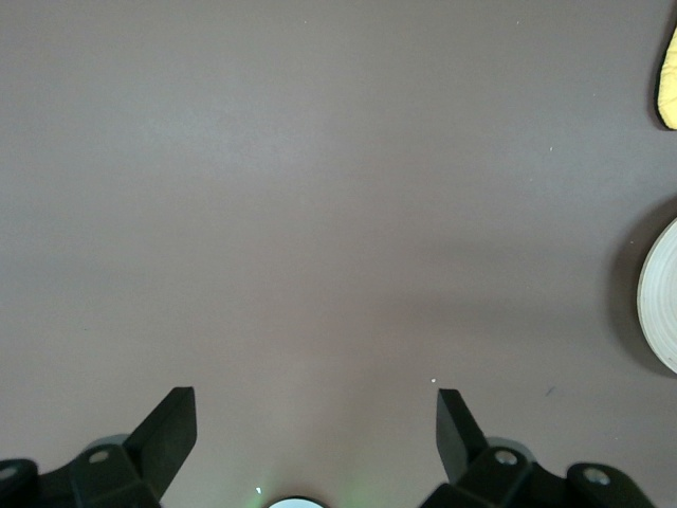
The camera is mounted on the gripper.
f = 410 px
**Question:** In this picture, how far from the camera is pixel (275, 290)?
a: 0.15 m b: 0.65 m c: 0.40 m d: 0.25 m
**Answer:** b

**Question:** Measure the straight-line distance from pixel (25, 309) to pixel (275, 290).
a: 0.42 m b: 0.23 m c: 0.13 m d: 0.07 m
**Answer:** a

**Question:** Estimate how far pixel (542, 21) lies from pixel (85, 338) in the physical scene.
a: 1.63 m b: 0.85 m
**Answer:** b

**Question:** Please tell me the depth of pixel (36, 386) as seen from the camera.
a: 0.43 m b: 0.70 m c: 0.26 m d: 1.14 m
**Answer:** b

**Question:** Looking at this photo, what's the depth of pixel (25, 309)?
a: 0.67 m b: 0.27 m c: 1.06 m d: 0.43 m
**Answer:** a

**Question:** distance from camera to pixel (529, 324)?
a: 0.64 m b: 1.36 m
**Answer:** a

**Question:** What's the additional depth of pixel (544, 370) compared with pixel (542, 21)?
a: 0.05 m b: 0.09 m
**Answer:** b

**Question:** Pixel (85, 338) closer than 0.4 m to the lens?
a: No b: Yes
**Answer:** a

